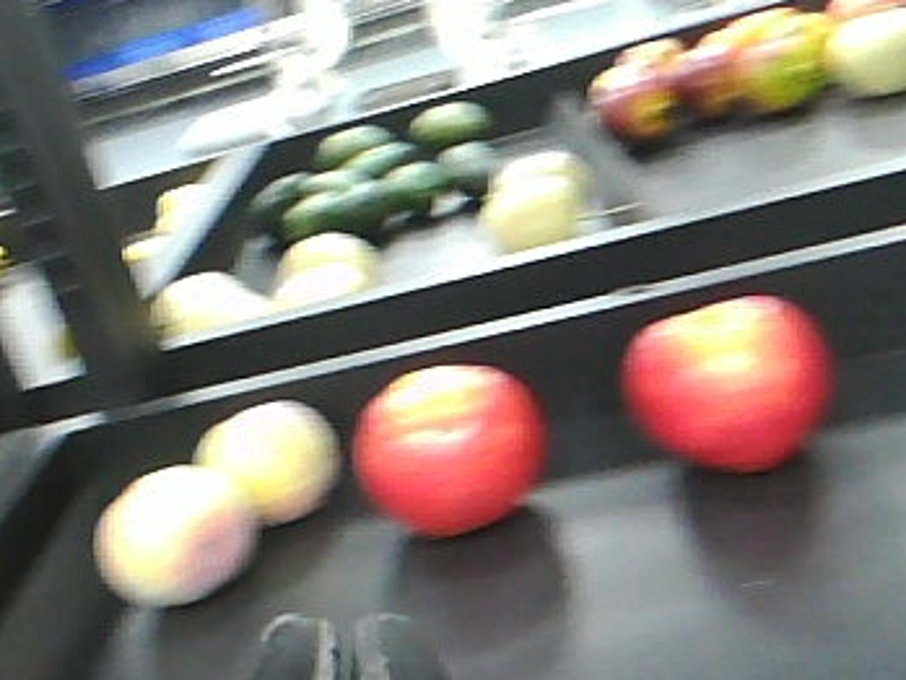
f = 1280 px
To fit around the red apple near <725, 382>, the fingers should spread 10.4 centimeters.
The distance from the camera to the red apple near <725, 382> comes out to 66.0 centimeters.
